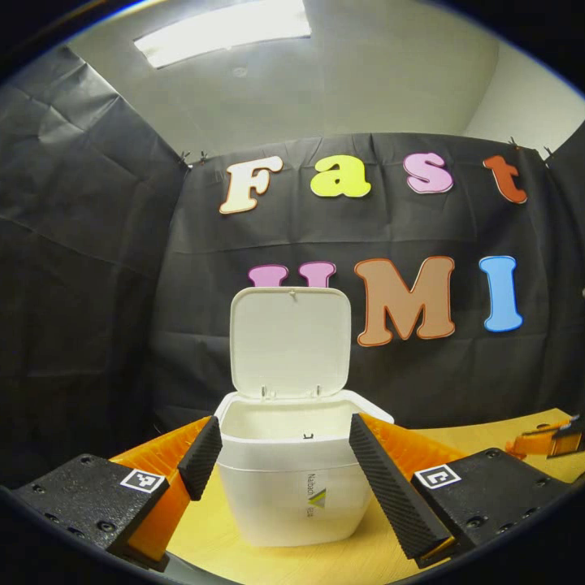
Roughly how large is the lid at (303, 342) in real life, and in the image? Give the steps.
Physical size ≈ 18.9 cm
Edges: (229, 342), (349, 342)
Size in the image = 349 - 229 = 120 px
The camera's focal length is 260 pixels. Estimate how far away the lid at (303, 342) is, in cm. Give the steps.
Depth = focal length × physical size / size in the image = 260 × 18.9 / 120 = 41.0 cm
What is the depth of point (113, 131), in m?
0.52
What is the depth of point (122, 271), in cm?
71.9
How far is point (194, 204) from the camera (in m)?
1.02
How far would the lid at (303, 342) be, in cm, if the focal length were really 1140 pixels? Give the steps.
Depth = focal length × physical size / size in the image = 1140 × 18.9 / 120 = 179.6 cm
